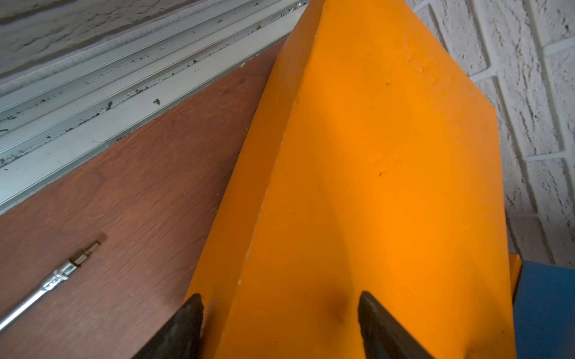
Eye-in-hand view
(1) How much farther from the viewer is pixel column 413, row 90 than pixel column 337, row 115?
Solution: 4.5 cm
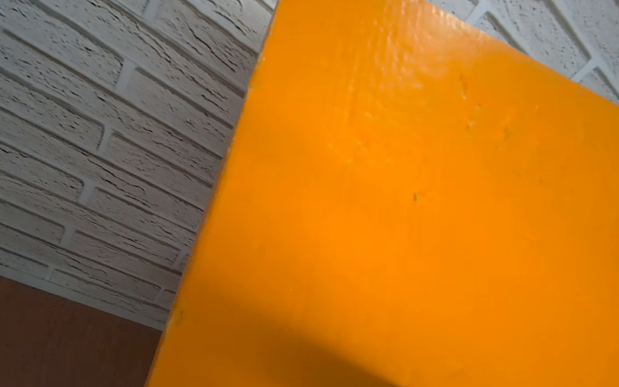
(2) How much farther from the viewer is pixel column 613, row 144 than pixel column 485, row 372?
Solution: 6.7 cm
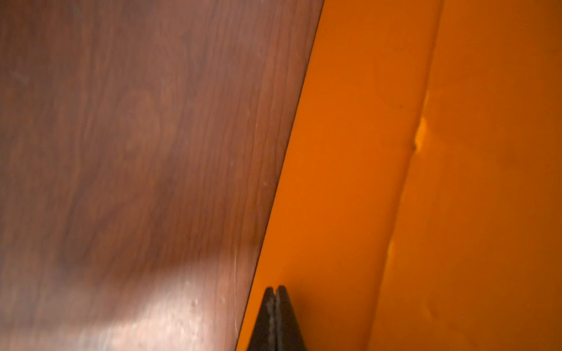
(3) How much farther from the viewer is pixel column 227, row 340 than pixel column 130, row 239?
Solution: 3.0 cm
